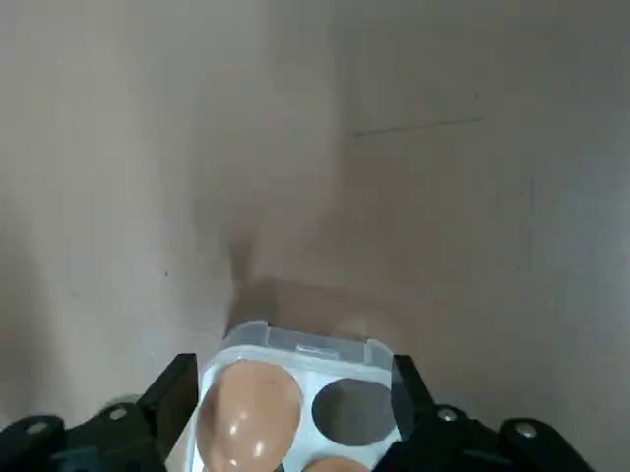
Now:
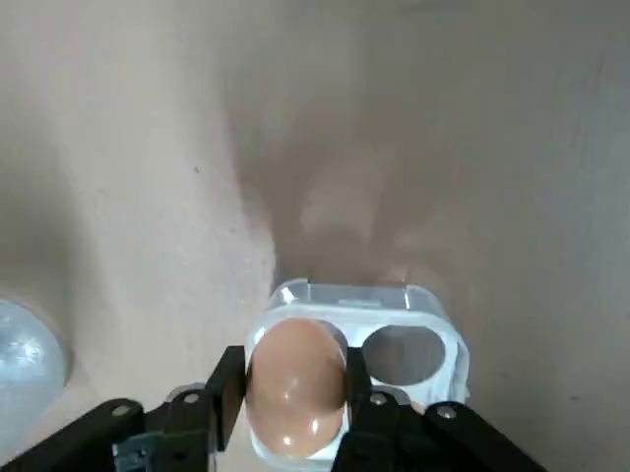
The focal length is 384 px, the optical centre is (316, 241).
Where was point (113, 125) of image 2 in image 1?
[88, 234]
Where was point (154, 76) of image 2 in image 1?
[128, 190]
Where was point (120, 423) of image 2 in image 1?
on the gripper
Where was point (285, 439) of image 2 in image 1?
out of view
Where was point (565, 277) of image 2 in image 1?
[526, 372]
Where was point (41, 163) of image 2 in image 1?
[15, 269]
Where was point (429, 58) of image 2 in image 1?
[381, 175]
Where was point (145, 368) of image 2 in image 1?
out of view
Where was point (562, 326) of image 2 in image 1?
hidden
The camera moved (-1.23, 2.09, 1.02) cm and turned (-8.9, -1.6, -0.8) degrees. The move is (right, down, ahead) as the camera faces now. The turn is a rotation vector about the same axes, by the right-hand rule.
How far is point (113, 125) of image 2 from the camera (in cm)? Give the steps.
Match in image 1: (88, 234)
Lens distortion: small
Corrected for the turn = (88, 234) rotated by (8.9, 1.6, 0.8) degrees = (99, 171)
Parallax in y = 171 - 125 = 46 px
Pixels from centre = 171 - 241 = -70 px
Depth = (focal length * move down - pixels from centre * move ahead) / parallax = (384 * 2.09 - (-70) * 1.02) / 46 = (802.56 - (-71.4)) / 46 = 873.96 / 46 = 19.0 cm
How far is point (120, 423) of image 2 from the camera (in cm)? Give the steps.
Match in image 1: it moves with the camera, so can't triangulate
Estimated depth: about 9.7 cm
